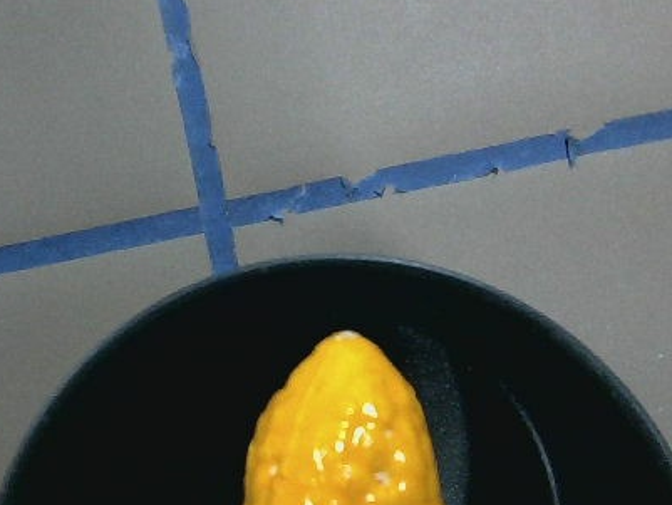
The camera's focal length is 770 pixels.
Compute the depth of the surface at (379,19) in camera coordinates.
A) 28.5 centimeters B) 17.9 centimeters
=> A
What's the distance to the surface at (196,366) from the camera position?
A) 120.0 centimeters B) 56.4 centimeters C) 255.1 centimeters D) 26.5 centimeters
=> D
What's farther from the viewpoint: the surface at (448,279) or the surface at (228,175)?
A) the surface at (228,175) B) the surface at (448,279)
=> A
